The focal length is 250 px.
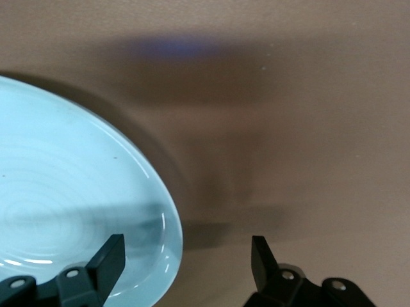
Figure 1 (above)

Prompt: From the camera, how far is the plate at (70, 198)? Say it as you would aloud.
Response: one hundred forty-five millimetres

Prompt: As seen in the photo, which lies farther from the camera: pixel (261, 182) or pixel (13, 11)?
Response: pixel (261, 182)

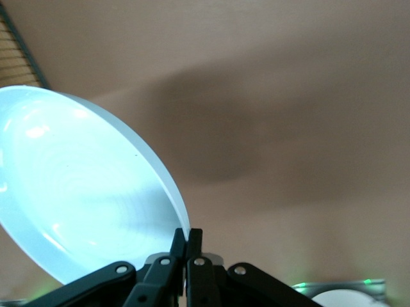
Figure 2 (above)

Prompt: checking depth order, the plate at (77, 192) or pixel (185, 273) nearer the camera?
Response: pixel (185, 273)

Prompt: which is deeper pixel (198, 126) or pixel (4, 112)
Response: pixel (198, 126)

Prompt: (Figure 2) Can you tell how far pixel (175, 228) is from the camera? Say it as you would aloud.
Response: one hundred seventy-one millimetres

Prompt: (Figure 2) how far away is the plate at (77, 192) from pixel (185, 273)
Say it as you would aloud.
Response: one hundred eight millimetres

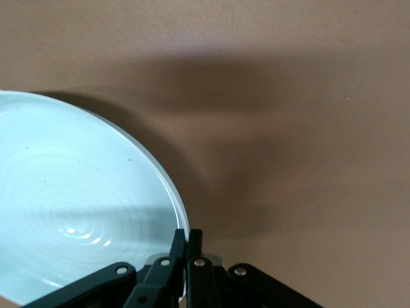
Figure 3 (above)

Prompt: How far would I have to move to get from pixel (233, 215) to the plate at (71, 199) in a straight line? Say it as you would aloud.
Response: one hundred fifteen millimetres

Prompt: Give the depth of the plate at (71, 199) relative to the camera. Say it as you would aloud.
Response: one hundred seventy-three millimetres

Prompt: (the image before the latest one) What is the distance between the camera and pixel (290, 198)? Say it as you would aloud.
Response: four hundred fifty millimetres

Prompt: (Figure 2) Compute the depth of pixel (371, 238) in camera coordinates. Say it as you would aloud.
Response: four hundred sixty-one millimetres

